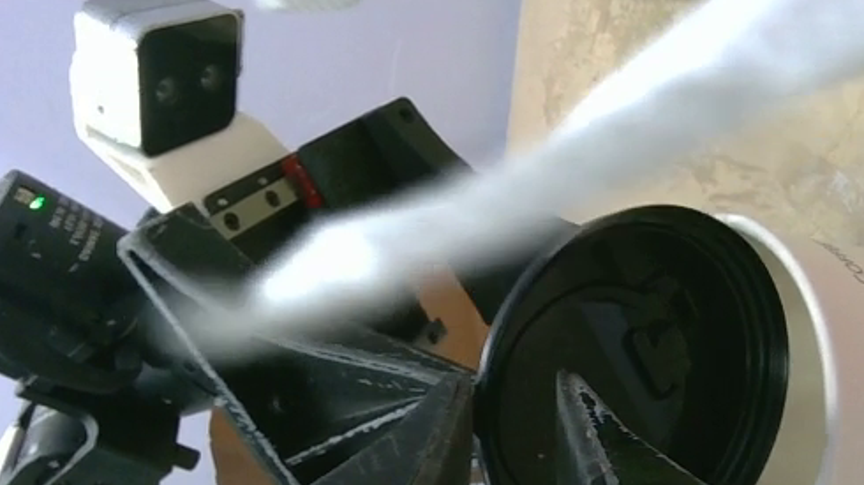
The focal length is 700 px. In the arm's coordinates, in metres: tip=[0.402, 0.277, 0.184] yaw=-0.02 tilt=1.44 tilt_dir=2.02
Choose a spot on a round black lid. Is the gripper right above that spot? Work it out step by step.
Round black lid: pixel (655, 305)
Spot straight below the gripper: (511, 386)
Offset right in the image ≈ -0.004 m
Offset up in the image ≈ 0.022 m
Image right, in the arm's axes = (cos(yaw), sin(yaw)) = (cos(-0.02), sin(-0.02)) = (1.000, -0.020)
Image up, in the arm's axes = (-sin(yaw), cos(yaw)) = (0.020, 1.000)
Move = offset right × image right + offset up × image up = -0.004 × (1.000, -0.020) + 0.022 × (0.020, 1.000) = (-0.004, 0.022) m
Target = tip + move = (0.402, 0.277) + (-0.004, 0.022) = (0.398, 0.299) m
Length of the move = √((-0.004)² + 0.022²) = 0.022 m
Lined up (within 0.02 m)? 0.022 ≥ 0.02, so no
